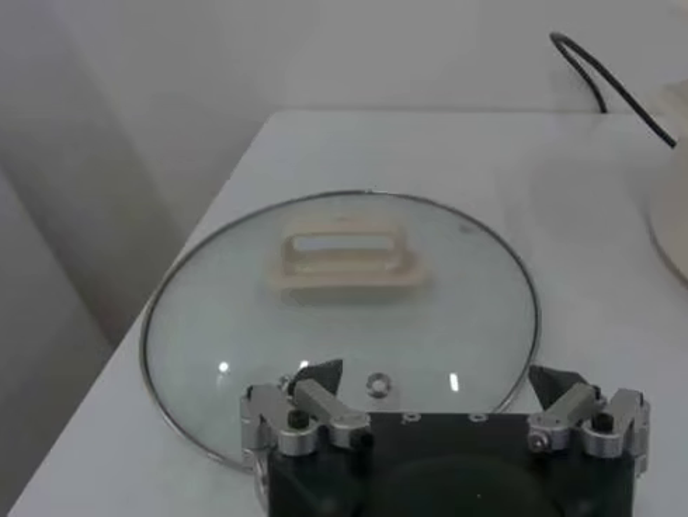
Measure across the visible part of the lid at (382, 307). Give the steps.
Actual span: about 28.0 cm
Endpoints: (143, 358), (529, 276)
Span in pixels = sqrt((529 - 143)^2 + (358 - 276)^2) = 395 px
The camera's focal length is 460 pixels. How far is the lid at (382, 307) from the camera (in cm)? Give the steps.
Depth = focal length * actual span / span in pixels = 460 * 28.0 / 395 = 32.6 cm
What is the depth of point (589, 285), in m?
0.366
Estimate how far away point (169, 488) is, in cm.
23.8
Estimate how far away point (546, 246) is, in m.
0.404
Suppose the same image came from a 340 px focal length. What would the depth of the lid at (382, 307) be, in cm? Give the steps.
Depth = focal length * actual span / span in pixels = 340 * 28.0 / 395 = 24.1 cm
